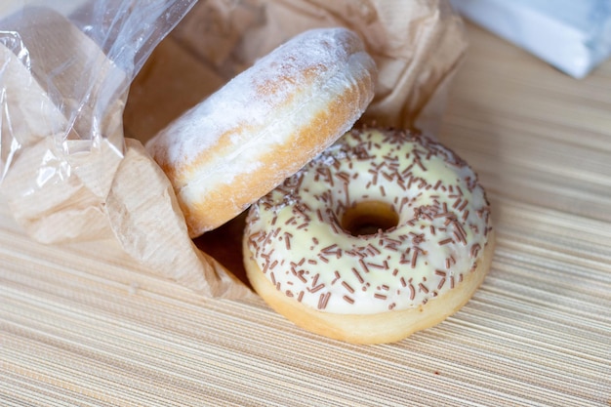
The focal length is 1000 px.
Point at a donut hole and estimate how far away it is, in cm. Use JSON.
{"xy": [369, 218], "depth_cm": 38.0}
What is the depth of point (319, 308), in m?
0.333
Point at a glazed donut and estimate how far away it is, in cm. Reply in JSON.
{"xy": [372, 238], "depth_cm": 34.5}
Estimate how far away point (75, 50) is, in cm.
34.1
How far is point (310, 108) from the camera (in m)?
0.331
